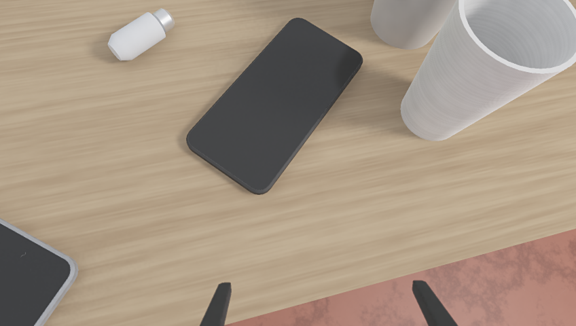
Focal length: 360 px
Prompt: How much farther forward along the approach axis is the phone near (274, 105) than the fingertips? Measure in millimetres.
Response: 173 millimeters.

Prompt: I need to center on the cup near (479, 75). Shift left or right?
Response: Right.

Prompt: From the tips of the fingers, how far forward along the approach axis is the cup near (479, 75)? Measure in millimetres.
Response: 100 millimeters.

